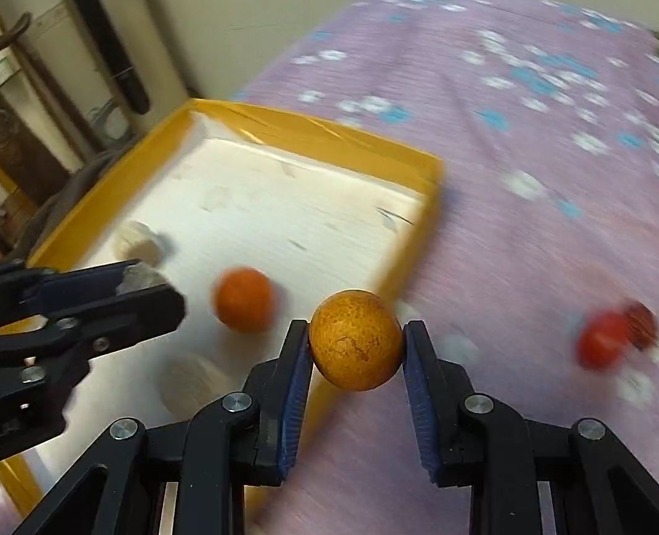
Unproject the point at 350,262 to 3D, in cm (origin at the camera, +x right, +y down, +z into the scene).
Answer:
(1.2, -0.3, 22.5)

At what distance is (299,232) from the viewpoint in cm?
24.4

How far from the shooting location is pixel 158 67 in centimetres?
153.6

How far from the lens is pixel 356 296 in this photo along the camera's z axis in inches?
4.44

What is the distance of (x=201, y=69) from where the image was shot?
68.00 inches

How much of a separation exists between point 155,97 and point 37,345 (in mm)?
1896

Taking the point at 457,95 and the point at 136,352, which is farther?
the point at 457,95

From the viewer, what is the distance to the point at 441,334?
0.623 feet

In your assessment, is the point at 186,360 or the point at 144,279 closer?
the point at 144,279

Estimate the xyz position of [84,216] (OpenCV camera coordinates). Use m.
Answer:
(-0.193, -0.035, 0.252)

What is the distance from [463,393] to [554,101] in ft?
1.000

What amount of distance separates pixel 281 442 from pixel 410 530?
0.376ft

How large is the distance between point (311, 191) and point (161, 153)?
142 mm

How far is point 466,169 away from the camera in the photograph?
0.248 m

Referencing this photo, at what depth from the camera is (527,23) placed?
357 mm

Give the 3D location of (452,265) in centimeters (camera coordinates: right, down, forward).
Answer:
(7.1, -0.1, 21.0)

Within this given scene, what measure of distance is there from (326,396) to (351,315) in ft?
0.270

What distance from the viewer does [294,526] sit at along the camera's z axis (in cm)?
15.1

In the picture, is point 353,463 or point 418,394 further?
point 353,463

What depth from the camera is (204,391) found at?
16.7 cm

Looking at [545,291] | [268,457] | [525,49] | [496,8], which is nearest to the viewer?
[268,457]

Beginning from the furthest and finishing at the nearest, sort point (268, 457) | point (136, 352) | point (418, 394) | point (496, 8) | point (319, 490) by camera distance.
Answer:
1. point (496, 8)
2. point (136, 352)
3. point (319, 490)
4. point (418, 394)
5. point (268, 457)

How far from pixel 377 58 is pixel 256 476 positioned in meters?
0.397
